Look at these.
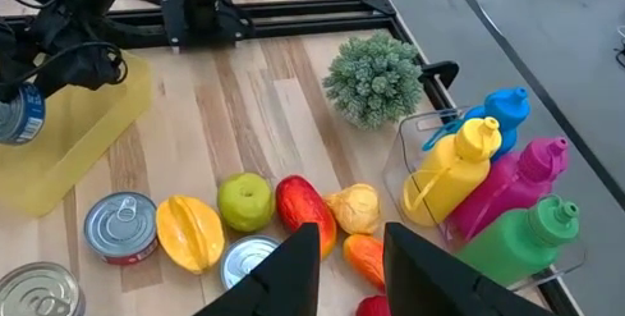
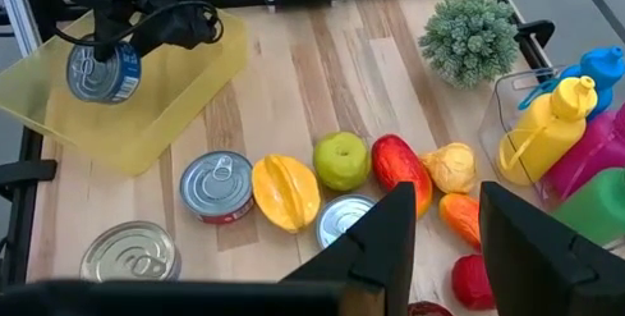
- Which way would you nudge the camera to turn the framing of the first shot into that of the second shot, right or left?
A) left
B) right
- A)
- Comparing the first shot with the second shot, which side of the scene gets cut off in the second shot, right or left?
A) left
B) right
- B)
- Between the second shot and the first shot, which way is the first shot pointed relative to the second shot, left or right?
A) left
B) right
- B)
